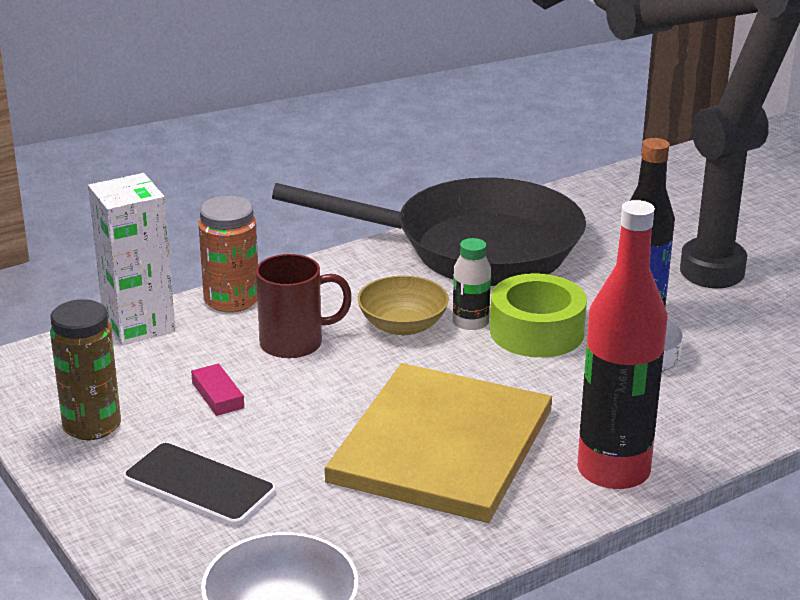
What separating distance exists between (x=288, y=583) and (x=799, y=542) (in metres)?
1.61

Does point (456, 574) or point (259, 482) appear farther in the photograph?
point (259, 482)

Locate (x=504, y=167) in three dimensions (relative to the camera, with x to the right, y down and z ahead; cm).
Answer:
(28.3, -35.9, 413.9)

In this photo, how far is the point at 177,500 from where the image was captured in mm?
1524

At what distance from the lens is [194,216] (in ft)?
12.74

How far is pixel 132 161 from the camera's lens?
4161mm

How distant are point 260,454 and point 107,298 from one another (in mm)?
317

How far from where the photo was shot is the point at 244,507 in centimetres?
151.1

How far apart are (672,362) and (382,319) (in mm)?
335

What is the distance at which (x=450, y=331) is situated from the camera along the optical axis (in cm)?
181.3

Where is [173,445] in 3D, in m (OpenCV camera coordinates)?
(-0.237, 0.152, 1.599)

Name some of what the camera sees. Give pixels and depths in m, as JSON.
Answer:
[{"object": "bottle", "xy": [623, 362], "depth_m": 1.475}, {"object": "mug", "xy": [294, 305], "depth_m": 1.726}]

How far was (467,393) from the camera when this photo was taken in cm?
166.4

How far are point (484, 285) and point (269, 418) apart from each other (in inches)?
12.24

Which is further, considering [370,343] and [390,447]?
[370,343]

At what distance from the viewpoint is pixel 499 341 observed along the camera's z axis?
178.2 centimetres

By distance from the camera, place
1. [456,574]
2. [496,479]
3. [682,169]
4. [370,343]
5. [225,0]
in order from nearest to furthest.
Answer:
[456,574]
[496,479]
[370,343]
[682,169]
[225,0]

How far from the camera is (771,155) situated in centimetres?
223.9
